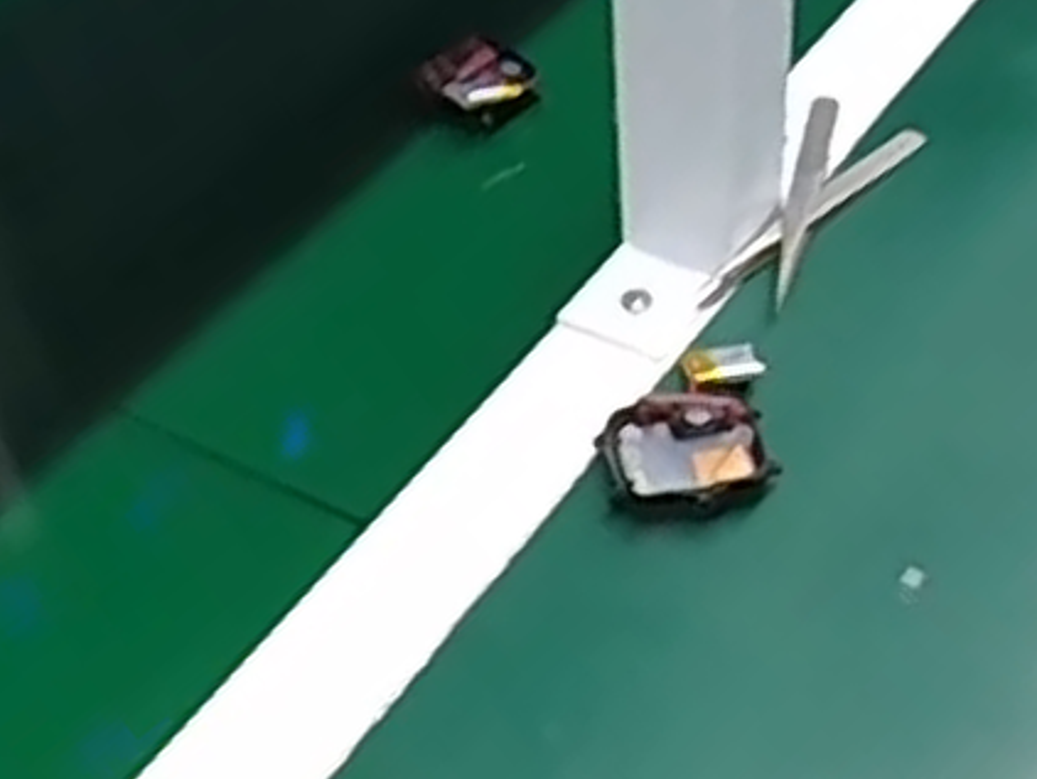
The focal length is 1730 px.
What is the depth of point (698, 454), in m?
0.49
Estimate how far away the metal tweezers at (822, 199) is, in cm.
57.7
